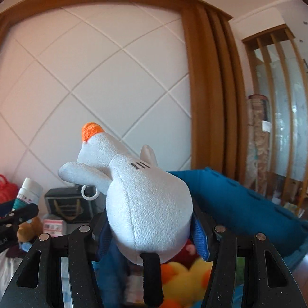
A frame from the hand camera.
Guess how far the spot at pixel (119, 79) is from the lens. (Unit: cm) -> 76.3 cm
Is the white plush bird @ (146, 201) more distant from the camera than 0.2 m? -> No
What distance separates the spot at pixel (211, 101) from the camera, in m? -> 0.835 m
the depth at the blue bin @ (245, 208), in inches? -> 13.6 in
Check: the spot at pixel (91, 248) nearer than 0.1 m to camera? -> Yes
